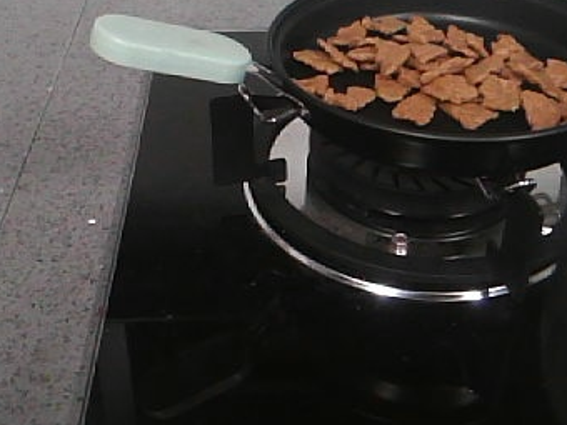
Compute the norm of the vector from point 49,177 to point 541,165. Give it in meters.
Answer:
approx 0.254 m
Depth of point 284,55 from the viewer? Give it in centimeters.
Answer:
It's roughly 38.5 cm from the lens.
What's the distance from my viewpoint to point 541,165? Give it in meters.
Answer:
The depth is 0.326 m.
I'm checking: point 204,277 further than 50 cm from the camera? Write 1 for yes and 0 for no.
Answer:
0
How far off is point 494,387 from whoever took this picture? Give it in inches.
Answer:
It's roughly 13.0 in from the lens.
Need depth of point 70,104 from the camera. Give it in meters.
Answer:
It's roughly 0.493 m from the lens.
